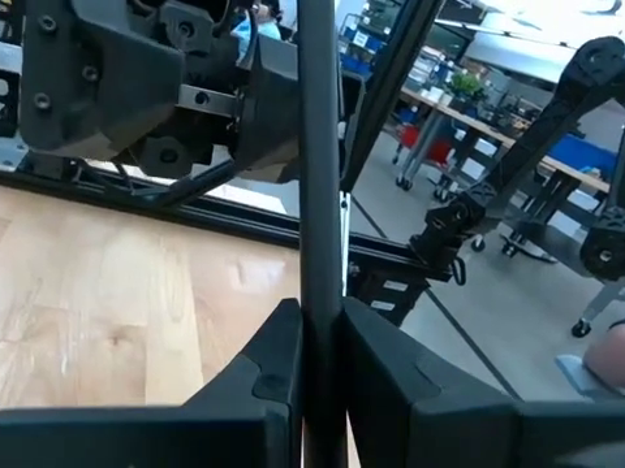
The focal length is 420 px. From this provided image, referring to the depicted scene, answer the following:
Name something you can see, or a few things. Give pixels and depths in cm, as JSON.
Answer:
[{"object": "black pen", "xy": [320, 195], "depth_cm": 9.6}]

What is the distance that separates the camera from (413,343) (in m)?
0.078

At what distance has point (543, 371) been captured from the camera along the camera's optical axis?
240.8 centimetres

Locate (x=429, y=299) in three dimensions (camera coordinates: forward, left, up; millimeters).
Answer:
(2603, -695, -397)

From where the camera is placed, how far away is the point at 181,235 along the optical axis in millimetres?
518

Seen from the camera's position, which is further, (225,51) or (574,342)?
(574,342)

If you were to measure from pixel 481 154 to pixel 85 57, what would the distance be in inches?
181.39

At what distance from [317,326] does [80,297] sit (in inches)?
13.34

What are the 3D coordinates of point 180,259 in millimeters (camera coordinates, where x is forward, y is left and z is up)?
(475, 153, -29)

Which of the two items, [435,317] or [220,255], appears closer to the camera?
[220,255]

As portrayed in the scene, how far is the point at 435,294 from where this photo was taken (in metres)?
2.690

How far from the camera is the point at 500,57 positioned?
4.997 m

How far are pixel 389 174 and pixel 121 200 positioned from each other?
4371 millimetres

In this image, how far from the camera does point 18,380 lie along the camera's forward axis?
26.9cm

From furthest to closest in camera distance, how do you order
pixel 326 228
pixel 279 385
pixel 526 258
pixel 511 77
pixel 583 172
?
pixel 511 77 → pixel 526 258 → pixel 583 172 → pixel 326 228 → pixel 279 385

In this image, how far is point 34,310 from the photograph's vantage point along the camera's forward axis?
0.324 metres

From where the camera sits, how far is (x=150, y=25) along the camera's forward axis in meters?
0.170

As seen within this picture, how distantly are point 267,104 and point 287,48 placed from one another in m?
0.034
